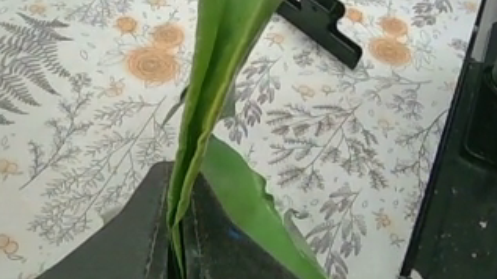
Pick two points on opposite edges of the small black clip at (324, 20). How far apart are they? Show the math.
Actual size ≈ 4.2 cm
Edges: (311, 39), (339, 1)
Apparent size = √((339 − 311)² + (39 − 1)²) = 47 px
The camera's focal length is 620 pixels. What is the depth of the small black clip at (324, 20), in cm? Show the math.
Distance = focal length × actual size ÷ apparent size = 620 × 4.2 ÷ 47 = 55.4 cm
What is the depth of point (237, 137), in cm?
46.8
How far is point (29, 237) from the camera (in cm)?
38.9
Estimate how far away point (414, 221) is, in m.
0.431
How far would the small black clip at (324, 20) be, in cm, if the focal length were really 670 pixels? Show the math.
Distance = focal length × actual size ÷ apparent size = 670 × 4.2 ÷ 47 = 59.9 cm
